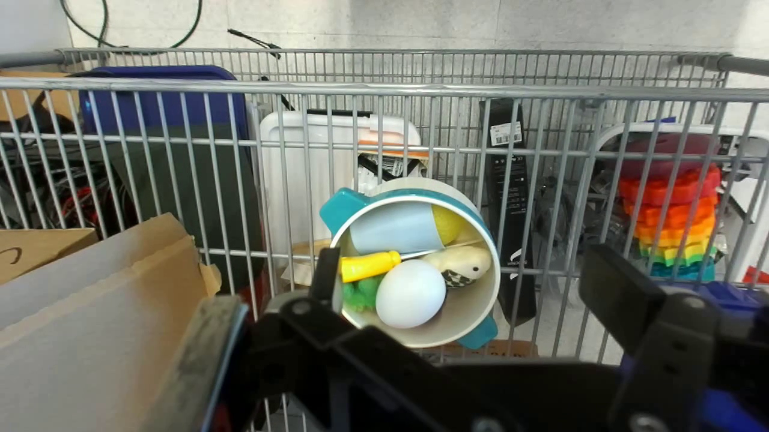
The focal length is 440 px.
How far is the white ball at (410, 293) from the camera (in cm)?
31.3
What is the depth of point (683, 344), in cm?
9.2
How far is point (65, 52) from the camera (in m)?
0.986
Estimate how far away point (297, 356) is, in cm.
11.3
